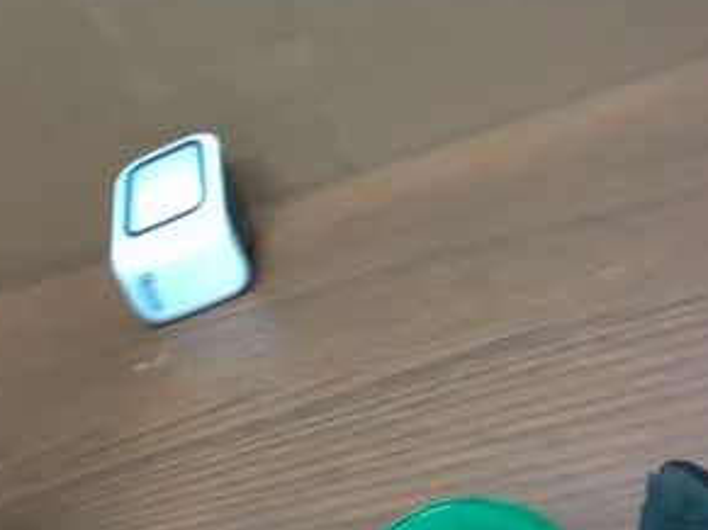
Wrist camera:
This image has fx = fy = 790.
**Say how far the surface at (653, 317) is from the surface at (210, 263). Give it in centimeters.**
Approx. 29.0 centimeters

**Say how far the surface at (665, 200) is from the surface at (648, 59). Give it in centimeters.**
Approx. 17.1 centimeters

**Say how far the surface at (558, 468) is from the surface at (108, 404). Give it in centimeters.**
Approx. 30.2 centimeters

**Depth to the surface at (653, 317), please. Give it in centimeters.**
Approx. 38.0 centimeters

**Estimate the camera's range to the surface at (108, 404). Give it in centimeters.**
Approx. 51.1 centimeters

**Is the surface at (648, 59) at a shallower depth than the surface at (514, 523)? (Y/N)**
N

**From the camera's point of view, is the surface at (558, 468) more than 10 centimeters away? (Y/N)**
Y

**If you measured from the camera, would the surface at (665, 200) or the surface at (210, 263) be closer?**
The surface at (665, 200)

